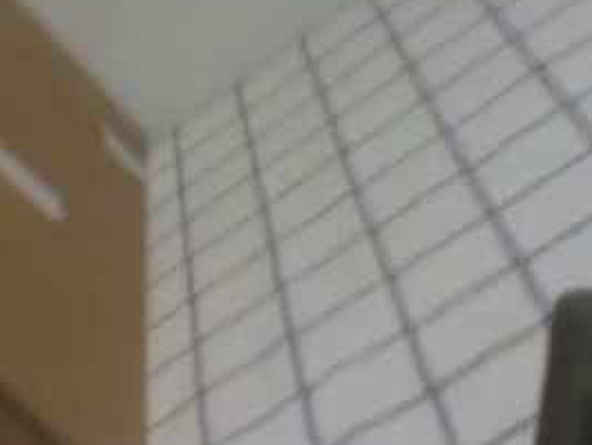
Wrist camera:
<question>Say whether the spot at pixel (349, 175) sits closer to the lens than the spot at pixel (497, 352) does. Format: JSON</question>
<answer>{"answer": false}</answer>
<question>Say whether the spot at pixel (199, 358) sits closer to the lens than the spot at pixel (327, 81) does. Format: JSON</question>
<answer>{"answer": true}</answer>
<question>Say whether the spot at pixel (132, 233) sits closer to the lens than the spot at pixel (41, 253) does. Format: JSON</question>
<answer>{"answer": false}</answer>
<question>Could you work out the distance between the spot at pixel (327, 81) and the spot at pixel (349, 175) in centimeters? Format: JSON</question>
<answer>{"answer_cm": 10.6}</answer>
